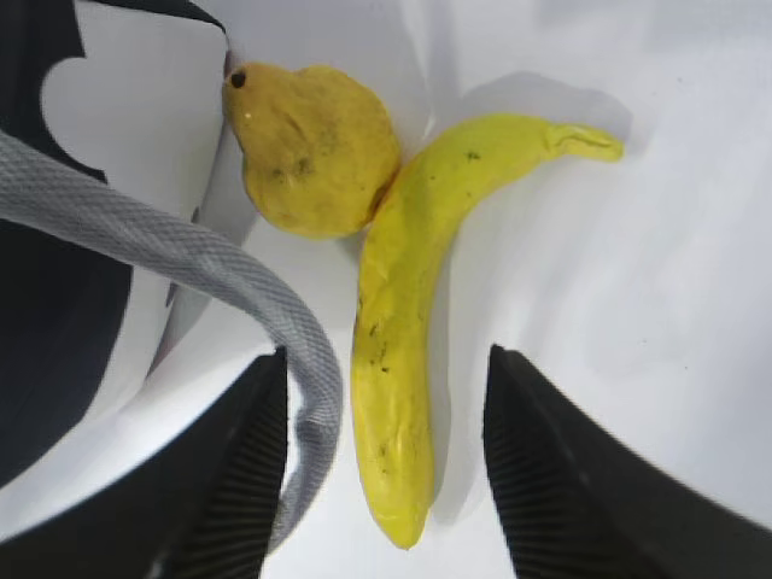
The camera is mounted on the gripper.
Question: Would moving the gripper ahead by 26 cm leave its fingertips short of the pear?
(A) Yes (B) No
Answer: (B)

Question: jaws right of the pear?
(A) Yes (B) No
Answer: (A)

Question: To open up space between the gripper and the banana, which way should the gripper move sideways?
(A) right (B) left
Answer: (B)

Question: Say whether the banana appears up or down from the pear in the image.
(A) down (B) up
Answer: (A)

